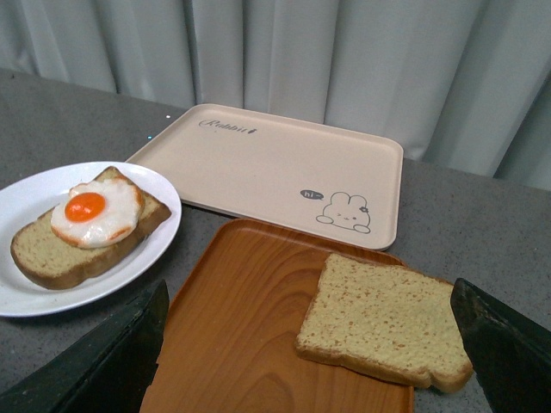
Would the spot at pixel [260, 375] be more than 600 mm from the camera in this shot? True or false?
False.

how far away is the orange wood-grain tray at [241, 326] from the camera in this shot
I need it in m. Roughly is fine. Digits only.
0.32

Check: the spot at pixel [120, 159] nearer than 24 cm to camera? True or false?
False.

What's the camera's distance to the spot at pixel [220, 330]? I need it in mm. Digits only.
315

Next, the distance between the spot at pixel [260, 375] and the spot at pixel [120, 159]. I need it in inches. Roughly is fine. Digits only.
15

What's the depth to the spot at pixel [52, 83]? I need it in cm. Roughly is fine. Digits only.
72

